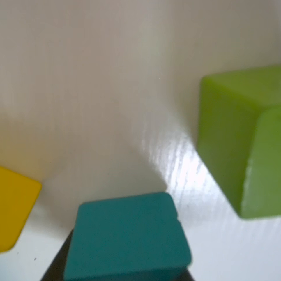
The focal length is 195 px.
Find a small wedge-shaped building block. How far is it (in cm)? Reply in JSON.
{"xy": [127, 235], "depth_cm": 7.0}
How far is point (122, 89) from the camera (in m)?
0.067
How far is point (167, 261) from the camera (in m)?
0.061
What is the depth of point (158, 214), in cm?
7.5
